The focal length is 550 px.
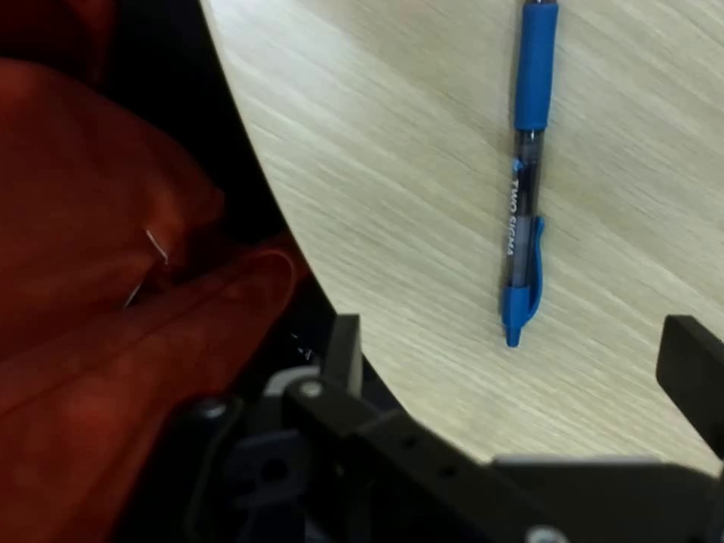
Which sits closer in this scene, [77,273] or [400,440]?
[400,440]

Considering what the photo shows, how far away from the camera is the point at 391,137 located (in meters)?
0.193

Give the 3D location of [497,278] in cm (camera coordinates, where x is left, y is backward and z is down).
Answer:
(-5.3, -21.4, 0.3)

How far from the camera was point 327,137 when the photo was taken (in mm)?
194

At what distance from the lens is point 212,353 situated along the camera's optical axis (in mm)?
286

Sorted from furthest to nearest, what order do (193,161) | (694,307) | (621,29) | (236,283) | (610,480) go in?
(193,161)
(236,283)
(694,307)
(621,29)
(610,480)

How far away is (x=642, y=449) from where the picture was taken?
25.2 centimetres

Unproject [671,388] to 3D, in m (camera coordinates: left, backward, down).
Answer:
(-0.085, -0.146, 0.032)

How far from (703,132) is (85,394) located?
253 millimetres

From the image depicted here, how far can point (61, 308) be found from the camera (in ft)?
0.846

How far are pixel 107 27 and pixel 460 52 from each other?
1.067 feet

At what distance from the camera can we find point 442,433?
9.83 inches

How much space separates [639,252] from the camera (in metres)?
0.208

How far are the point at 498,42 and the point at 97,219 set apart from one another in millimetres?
201

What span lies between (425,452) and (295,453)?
0.117 feet

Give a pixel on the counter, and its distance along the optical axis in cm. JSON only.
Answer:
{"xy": [670, 225], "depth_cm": 20.3}

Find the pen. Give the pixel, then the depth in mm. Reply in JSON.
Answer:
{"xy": [530, 173], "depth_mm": 188}

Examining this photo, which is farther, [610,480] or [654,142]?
[654,142]

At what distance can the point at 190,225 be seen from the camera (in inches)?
12.42
